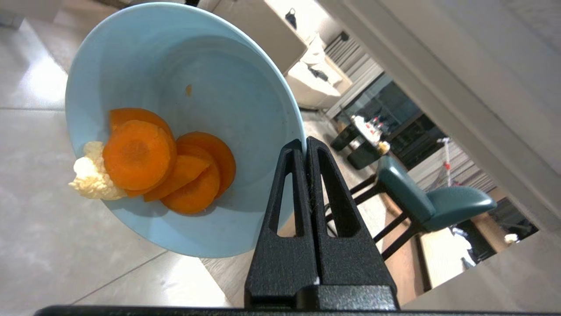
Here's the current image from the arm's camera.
Q: distance between the spot at [285, 67] and the spot at [357, 151] in metres?
Answer:
Approximately 1.46 metres.
distance camera the spot at [434, 278]
I need it in metres.
Answer:
Approximately 2.27 metres.
Which of the two, the spot at [306, 82] or the spot at [410, 202], is further from the camera?
Answer:
The spot at [306, 82].
Measure the spot at [306, 82] to the spot at [434, 278], straight line. I need it in metres.
Answer:
Approximately 2.03 metres.
